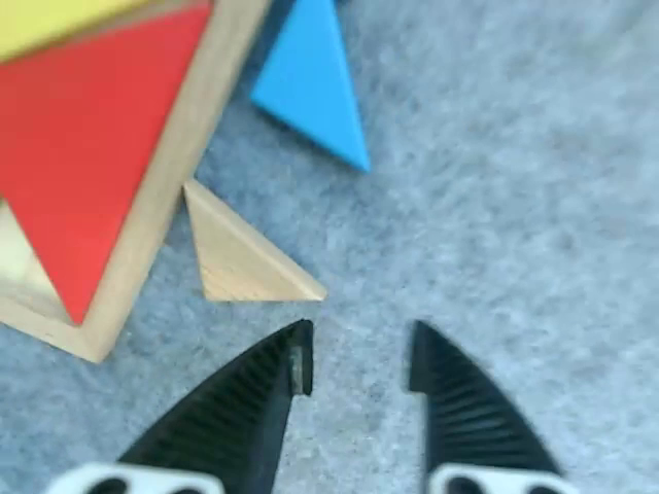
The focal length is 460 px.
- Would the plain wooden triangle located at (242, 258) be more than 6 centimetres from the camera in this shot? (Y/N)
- Y
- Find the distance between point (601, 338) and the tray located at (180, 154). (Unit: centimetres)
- approx. 13.4 centimetres
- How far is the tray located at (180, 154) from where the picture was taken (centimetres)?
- approx. 11.6 centimetres
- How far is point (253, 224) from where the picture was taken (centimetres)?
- approx. 13.2 centimetres
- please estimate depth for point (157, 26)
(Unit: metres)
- approx. 0.104 metres
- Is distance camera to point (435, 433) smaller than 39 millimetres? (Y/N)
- N
